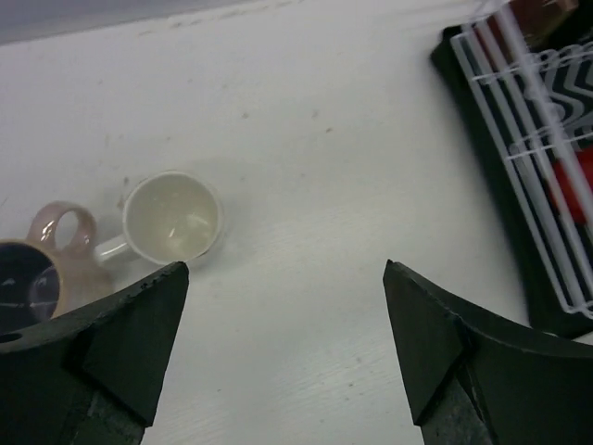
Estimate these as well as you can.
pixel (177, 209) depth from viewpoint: 34 cm
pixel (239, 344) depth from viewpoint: 41 cm
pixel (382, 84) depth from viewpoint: 49 cm
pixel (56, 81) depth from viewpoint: 43 cm
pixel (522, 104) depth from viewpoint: 45 cm
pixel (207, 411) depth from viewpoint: 39 cm
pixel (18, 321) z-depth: 29 cm
